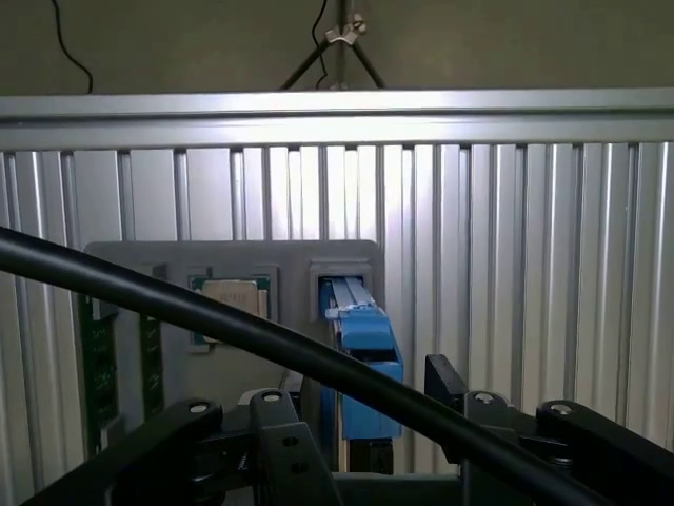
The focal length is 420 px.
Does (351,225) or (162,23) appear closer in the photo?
(351,225)

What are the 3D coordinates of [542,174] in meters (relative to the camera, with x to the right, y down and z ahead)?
(0.148, -0.059, 0.295)

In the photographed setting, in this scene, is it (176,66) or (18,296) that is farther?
(176,66)

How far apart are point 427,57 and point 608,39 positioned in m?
0.520

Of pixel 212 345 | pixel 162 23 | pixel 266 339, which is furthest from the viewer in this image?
pixel 162 23

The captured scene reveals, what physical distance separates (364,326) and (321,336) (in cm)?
16.1

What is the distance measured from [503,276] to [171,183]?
0.809 ft

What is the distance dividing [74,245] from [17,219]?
0.043 meters

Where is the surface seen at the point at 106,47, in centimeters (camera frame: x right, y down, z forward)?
(-61.5, -56.0, 109.6)

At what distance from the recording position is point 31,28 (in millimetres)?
1090

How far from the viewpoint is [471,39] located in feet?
3.779

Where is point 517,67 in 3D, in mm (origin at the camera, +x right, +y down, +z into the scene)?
(510, -534, 1158)

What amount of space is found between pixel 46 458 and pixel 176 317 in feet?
1.094

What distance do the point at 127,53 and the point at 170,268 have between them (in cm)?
108.0

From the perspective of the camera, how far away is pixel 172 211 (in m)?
0.291

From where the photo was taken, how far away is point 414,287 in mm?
299

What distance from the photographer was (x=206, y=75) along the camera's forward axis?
1.105m

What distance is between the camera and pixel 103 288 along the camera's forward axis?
66 millimetres

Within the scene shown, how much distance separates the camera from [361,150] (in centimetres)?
29.2

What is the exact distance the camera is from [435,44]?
1.149 metres

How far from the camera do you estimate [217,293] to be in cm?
27.4

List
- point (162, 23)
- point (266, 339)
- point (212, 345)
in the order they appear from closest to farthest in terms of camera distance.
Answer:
point (266, 339) → point (212, 345) → point (162, 23)

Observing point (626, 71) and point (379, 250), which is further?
point (626, 71)
